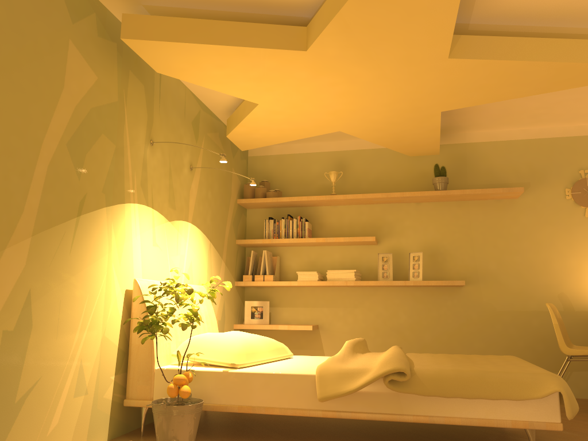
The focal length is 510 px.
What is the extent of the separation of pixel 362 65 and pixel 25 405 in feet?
8.12

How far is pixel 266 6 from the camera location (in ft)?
9.41

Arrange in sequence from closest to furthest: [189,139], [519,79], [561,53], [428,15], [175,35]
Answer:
1. [428,15]
2. [175,35]
3. [561,53]
4. [519,79]
5. [189,139]

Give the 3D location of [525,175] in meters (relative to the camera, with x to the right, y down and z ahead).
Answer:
(2.13, -0.41, 4.69)

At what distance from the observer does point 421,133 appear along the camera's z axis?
4.19 meters

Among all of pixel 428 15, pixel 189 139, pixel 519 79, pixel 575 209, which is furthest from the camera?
pixel 575 209

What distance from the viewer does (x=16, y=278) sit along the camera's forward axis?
7.14 ft

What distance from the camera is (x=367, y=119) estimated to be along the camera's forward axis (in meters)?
3.88

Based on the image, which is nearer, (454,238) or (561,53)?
(561,53)

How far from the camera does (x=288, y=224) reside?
192 inches

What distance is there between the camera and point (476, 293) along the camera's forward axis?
15.1 feet

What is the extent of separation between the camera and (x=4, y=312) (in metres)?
2.11

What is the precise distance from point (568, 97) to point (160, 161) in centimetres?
320

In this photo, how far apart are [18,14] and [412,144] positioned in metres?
3.19

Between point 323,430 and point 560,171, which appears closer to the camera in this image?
point 323,430

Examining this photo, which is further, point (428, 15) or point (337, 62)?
point (337, 62)

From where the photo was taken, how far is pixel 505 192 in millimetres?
4430

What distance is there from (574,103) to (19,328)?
424 cm

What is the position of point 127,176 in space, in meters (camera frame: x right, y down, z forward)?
(-1.00, -0.26, 3.05)

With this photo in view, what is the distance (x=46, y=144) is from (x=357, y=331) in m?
3.30

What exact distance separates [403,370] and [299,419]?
121 centimetres

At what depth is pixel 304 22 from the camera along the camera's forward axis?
3031 millimetres

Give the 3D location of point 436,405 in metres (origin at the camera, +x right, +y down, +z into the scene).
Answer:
(0.70, 0.91, 2.51)
